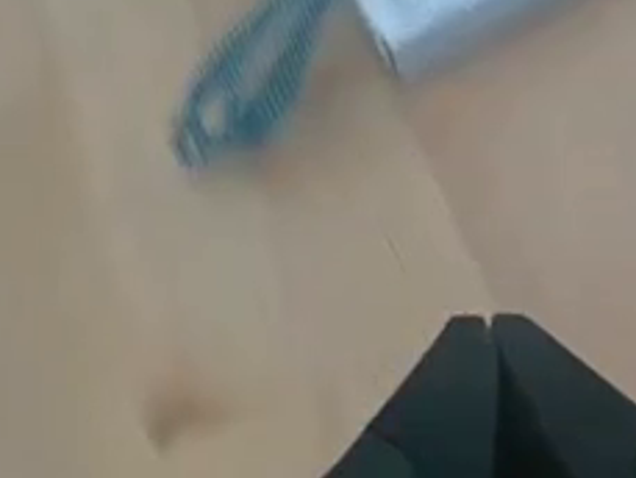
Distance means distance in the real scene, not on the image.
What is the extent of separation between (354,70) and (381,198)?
0.151ft

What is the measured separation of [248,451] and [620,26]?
156 mm

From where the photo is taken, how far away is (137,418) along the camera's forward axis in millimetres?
237

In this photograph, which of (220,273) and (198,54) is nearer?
(220,273)

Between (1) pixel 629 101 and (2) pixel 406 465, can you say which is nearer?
(2) pixel 406 465

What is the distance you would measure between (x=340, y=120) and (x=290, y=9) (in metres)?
0.035

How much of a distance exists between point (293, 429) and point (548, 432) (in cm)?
15.3

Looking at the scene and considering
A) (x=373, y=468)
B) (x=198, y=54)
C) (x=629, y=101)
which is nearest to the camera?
(x=373, y=468)

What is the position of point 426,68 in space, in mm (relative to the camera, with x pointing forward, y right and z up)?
(261, 32, 50)

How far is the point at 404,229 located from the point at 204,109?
2.76 inches

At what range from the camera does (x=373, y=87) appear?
266 millimetres

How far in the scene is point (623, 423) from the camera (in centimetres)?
7.7

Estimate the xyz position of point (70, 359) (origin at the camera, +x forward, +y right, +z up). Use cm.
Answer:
(25.0, -6.6, -3.2)

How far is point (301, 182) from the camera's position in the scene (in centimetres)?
25.7

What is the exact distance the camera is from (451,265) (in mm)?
232

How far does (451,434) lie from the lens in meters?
0.076

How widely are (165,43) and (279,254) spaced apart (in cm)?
9.2

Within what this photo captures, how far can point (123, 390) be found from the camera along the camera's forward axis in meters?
0.242

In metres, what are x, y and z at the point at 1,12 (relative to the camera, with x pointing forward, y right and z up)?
(0.325, -0.110, 0.080)

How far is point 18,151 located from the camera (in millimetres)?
292

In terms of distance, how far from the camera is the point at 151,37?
0.984ft

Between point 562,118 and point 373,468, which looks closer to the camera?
point 373,468

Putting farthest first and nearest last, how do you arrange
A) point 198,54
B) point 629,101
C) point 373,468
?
point 198,54 > point 629,101 > point 373,468
